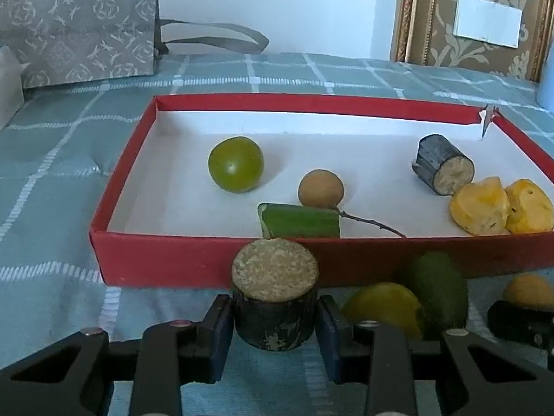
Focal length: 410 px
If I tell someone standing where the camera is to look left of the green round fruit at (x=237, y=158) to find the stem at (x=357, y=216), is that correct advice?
No.
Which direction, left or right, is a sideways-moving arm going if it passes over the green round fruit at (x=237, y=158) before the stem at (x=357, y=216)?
Right.
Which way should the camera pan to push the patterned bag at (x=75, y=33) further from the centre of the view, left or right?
Right.
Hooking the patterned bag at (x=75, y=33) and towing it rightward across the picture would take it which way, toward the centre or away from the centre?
Toward the centre.
